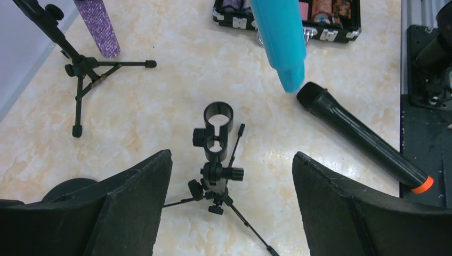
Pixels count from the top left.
- How far to the left or right of where the gripper is pointing is the small tripod @ (44, 18) (m)? Return JSON. Count right as positive.
- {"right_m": -0.246}
- What is the lateral distance, with direction, from the gripper tips to the purple mic @ (91, 13) (m)? Return JSON. Use signs: + is right.
- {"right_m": -0.215}
- Distance from the jaw tips to the purple mic @ (91, 13) along the approach axis (m)? Return JSON.
- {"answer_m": 0.282}
